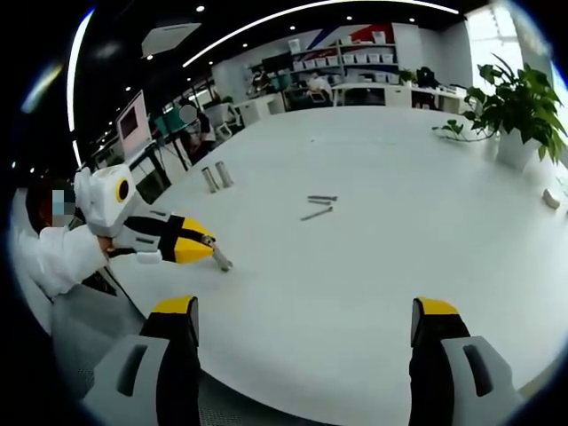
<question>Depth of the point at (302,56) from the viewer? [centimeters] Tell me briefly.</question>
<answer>From the viewpoint of this photo, the point at (302,56) is 373.3 cm away.</answer>
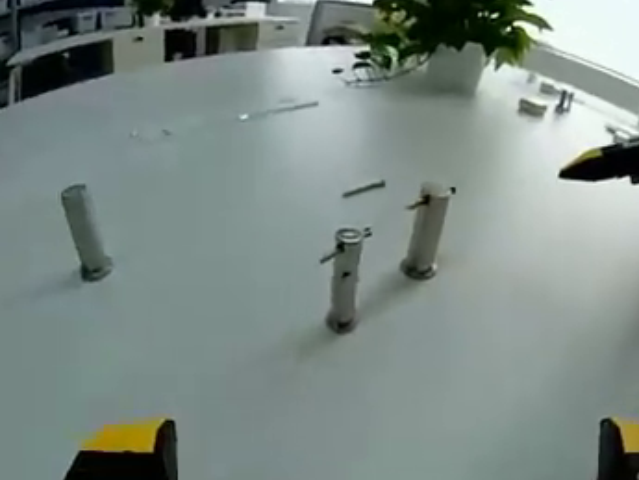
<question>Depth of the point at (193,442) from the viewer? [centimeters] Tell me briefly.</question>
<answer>From the viewpoint of this photo, the point at (193,442) is 16.3 cm away.</answer>
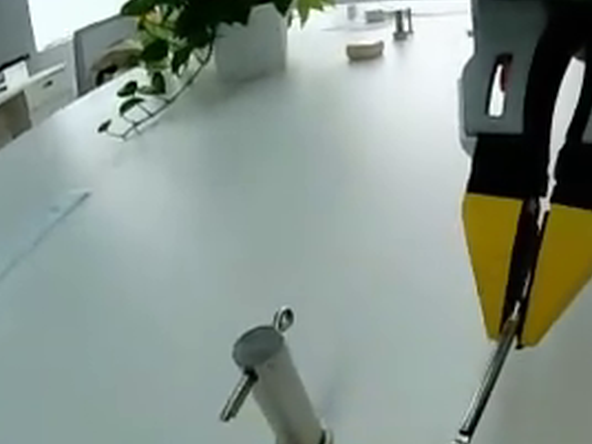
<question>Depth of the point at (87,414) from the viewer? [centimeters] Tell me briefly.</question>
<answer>From the viewpoint of this photo, the point at (87,414) is 23.2 cm away.</answer>
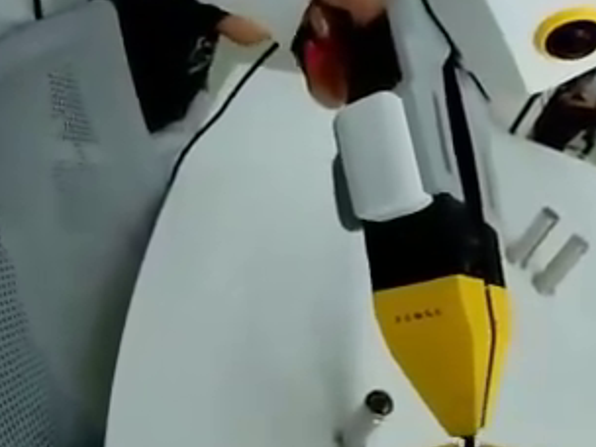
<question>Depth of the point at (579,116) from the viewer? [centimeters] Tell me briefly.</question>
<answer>From the viewpoint of this photo, the point at (579,116) is 190.5 cm away.</answer>
